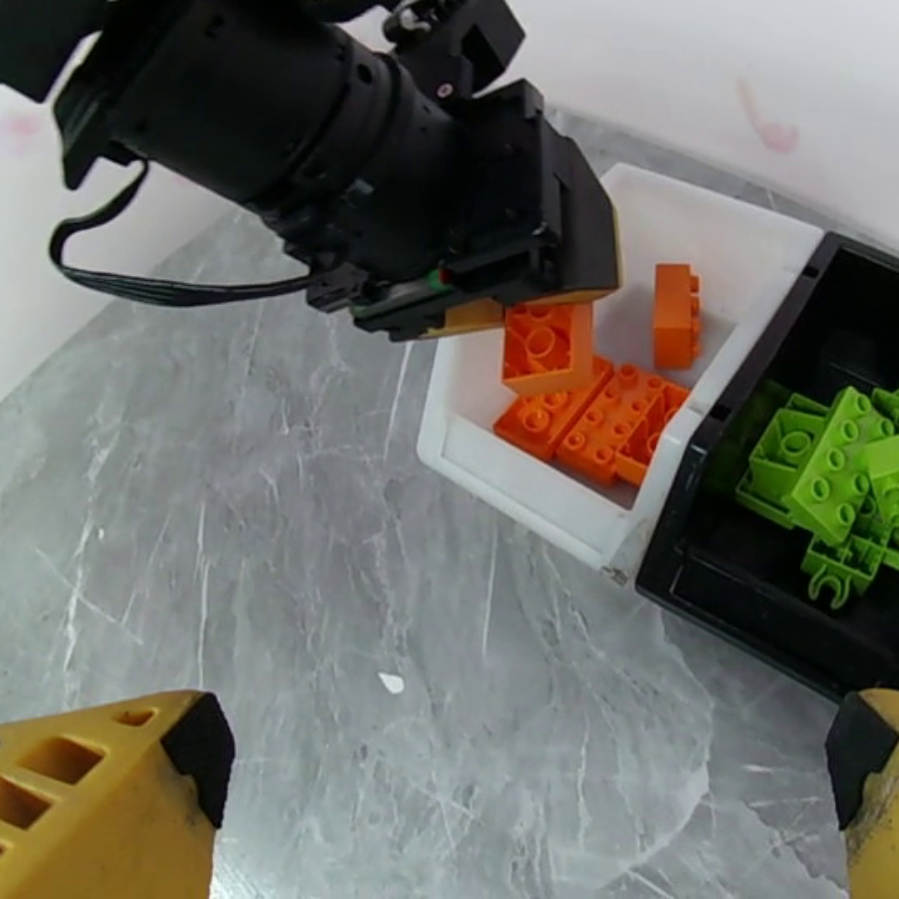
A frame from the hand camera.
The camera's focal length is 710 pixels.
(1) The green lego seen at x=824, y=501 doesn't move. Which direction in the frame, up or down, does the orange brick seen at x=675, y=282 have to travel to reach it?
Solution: down
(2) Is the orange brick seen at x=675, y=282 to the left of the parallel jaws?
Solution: no
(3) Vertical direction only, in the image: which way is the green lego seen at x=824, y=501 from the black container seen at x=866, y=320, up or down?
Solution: down
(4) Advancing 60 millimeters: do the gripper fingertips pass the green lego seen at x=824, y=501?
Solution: no
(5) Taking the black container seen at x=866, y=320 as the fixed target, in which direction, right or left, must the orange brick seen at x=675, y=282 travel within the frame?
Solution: right
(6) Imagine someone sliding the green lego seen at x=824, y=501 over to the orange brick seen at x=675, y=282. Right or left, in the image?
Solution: left
